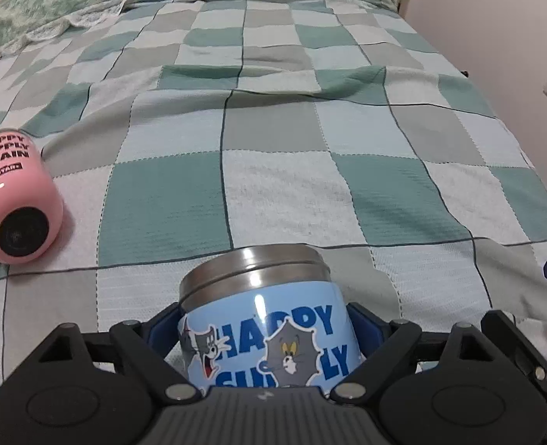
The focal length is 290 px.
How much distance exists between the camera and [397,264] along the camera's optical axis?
19.8cm

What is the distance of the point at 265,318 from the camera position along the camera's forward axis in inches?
3.96

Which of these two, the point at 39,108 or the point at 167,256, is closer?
the point at 167,256

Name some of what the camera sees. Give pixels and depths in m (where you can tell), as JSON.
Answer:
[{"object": "pink cup", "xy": [11, 202]}, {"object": "checked bedspread", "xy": [307, 140], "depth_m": 0.272}, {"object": "light blue cup", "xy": [268, 326], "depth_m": 0.100}]

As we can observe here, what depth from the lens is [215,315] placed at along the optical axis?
0.105 metres

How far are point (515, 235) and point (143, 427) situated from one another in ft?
1.062

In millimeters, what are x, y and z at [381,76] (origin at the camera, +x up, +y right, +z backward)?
(196, 144, -334)

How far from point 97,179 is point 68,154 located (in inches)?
2.48

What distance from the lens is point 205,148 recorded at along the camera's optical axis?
252 millimetres

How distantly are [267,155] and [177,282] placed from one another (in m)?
0.134

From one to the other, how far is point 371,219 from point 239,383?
16.6cm

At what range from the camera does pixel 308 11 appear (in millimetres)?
523

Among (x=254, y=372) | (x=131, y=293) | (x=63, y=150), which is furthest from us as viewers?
(x=63, y=150)

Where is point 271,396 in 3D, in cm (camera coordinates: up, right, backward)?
(-3.9, 0.0, -5.8)

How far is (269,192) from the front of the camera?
22.7 cm

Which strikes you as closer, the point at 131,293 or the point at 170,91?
the point at 131,293

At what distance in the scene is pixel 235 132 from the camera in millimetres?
269

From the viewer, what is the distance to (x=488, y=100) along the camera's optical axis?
3.792 ft
